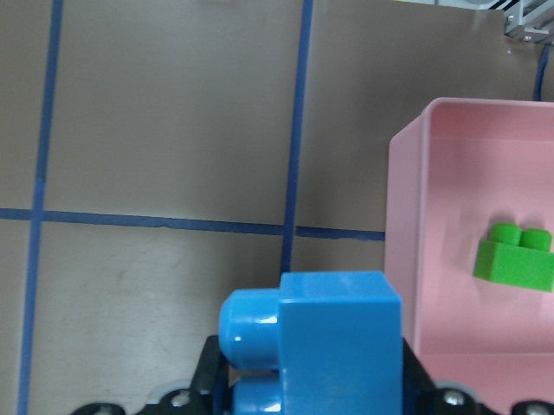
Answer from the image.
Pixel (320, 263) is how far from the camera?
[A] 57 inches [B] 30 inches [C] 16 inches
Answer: [C] 16 inches
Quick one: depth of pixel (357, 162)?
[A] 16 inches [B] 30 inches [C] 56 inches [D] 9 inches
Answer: [A] 16 inches
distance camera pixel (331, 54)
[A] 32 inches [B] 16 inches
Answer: [B] 16 inches
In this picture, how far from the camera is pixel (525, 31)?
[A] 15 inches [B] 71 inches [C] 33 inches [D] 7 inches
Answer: [A] 15 inches
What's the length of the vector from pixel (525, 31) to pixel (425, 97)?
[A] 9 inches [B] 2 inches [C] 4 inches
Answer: [C] 4 inches
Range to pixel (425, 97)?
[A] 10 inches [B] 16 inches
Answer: [B] 16 inches
